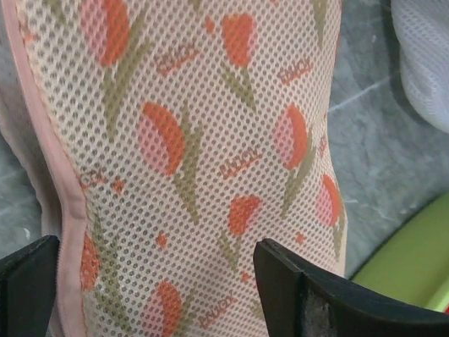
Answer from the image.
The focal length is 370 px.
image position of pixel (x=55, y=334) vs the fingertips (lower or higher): Lower.
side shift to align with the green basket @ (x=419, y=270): 191 millimeters right.
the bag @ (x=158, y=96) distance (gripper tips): 60 millimeters.
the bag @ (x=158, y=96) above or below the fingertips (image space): Above.
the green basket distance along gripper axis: 55 millimeters.
